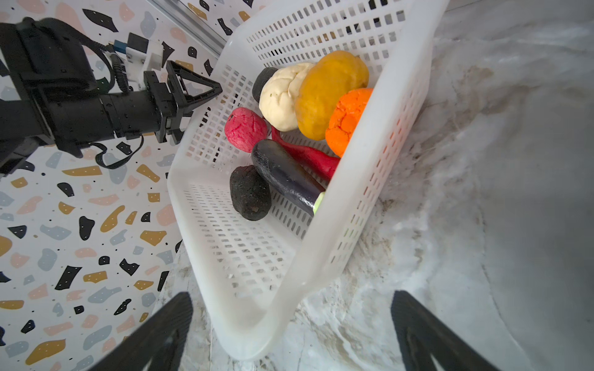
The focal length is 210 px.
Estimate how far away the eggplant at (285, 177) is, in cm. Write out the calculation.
True size ~ 3.4 cm
Edge pixels: (275, 188), (299, 164)
Apparent size = sqrt((299 - 275)**2 + (188 - 164)**2) = 34 px
Distance = focal length * true size / apparent size = 210 * 3.4 / 34 = 21.0 cm
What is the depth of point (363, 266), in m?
0.183
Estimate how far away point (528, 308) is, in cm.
11.4
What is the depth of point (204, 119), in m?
0.353
